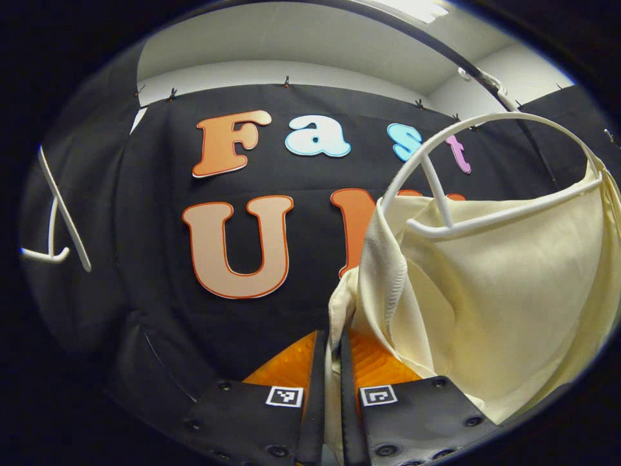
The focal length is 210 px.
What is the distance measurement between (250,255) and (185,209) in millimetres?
272

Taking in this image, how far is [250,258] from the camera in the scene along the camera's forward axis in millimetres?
558

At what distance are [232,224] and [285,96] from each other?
692mm

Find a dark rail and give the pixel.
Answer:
(485,81)

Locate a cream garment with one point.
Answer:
(499, 292)

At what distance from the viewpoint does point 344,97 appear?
78.6 centimetres

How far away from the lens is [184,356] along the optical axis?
475mm

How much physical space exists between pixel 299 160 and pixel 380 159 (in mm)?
306

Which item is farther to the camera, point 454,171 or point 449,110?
point 449,110

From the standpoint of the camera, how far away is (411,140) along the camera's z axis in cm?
77.0

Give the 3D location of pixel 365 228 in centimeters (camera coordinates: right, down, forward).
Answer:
(16.7, -1.5, 61.8)

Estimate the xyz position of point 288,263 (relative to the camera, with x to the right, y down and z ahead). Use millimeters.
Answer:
(-63, 96, 565)

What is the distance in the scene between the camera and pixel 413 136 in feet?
2.558

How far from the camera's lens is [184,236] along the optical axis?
21.66 inches

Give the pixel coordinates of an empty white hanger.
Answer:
[72, 230]

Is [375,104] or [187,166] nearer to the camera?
[187,166]

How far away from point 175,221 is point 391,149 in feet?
2.775

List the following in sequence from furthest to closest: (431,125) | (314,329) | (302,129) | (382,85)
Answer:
(382,85), (431,125), (302,129), (314,329)

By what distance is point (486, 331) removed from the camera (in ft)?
0.355

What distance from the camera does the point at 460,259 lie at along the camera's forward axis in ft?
0.436
